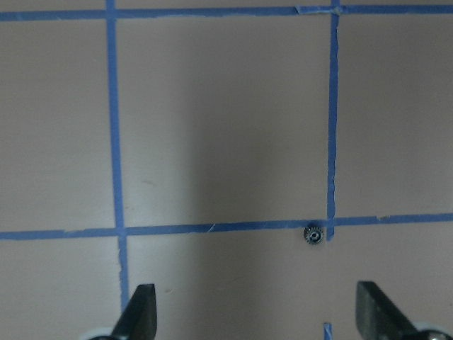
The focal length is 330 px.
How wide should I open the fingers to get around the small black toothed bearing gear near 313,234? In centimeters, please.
For the small black toothed bearing gear near 313,234, the width is 2.3 cm.
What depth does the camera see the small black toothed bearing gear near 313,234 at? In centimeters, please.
The camera is separated from the small black toothed bearing gear near 313,234 by 38.6 cm.
